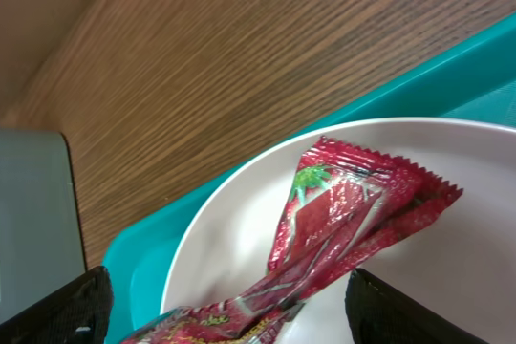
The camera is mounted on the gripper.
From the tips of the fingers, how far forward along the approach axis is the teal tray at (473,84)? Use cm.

3.0 cm.

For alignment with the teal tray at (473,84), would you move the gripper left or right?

Right.

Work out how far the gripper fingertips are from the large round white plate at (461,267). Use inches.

3.0 in.

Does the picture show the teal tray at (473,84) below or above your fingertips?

Above.

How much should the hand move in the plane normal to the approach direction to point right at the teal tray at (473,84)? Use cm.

7.9 cm right; 5.5 cm up.

